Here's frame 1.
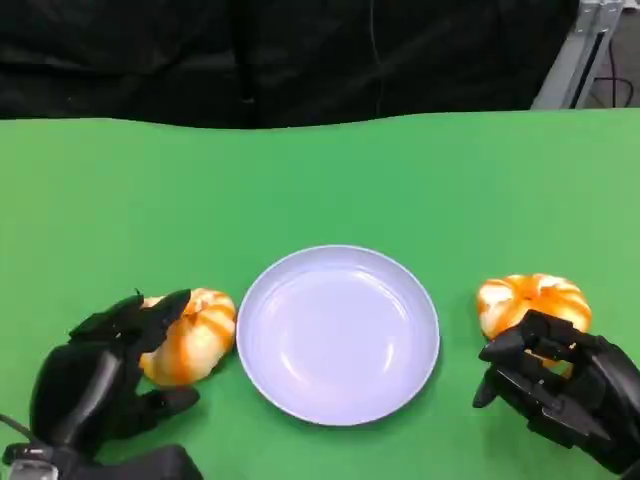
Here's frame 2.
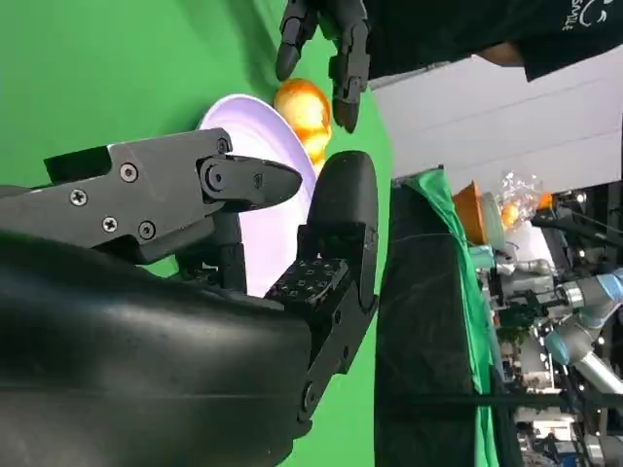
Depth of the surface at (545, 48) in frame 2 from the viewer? 70.6 cm
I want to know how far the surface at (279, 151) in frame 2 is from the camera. 40.1 cm
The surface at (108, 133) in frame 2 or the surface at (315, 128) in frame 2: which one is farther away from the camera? the surface at (315, 128) in frame 2
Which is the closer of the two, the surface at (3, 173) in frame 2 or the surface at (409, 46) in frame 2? the surface at (3, 173) in frame 2
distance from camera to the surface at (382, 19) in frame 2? 72.5 cm
